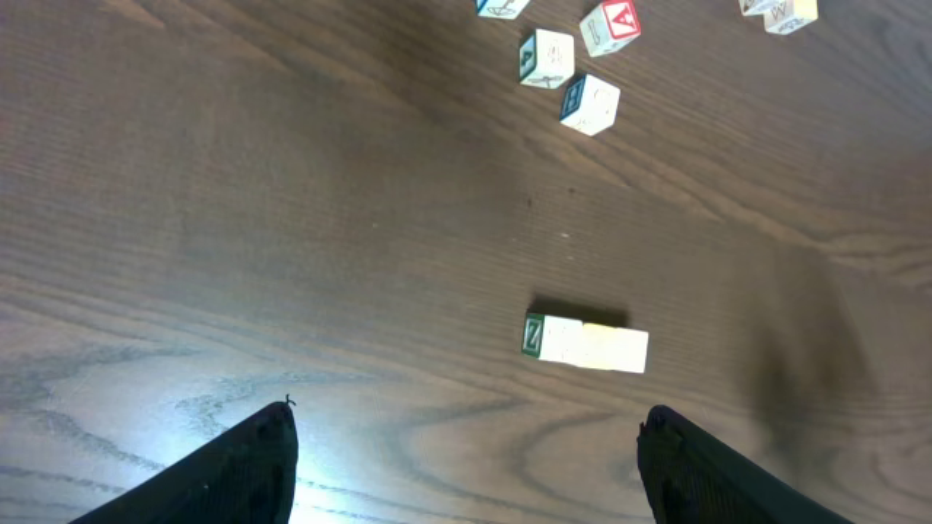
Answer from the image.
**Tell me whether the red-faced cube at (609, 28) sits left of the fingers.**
no

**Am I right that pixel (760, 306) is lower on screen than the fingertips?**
No.

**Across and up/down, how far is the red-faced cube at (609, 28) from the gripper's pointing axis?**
You'd move 10.6 centimetres right and 7.5 centimetres up.

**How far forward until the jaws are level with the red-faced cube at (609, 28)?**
About 32.8 centimetres, forward only.

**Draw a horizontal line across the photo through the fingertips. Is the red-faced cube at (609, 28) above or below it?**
In the photo, the red-faced cube at (609, 28) is above the fingertips.

